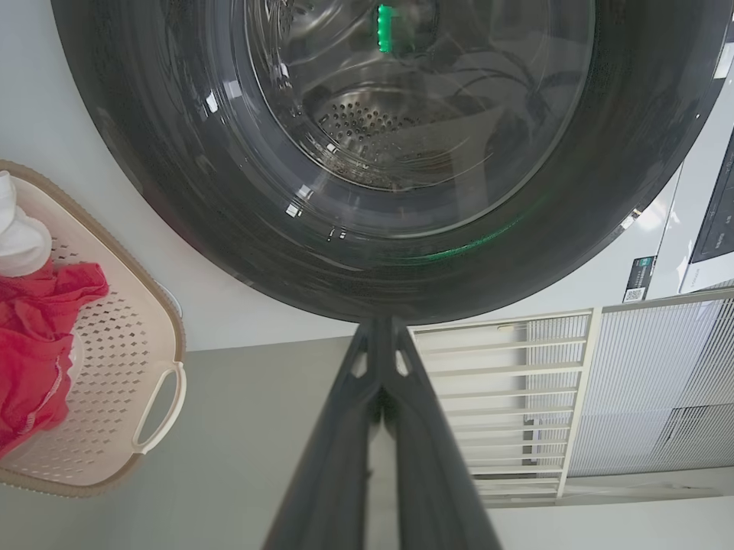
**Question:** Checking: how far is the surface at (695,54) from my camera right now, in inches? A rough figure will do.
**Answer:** 9

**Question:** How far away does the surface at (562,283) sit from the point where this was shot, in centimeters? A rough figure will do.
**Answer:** 40

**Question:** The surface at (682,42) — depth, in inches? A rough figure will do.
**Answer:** 9

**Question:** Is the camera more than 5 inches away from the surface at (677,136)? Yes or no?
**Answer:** yes

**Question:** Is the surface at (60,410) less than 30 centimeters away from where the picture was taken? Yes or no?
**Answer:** no

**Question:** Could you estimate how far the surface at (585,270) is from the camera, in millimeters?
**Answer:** 389

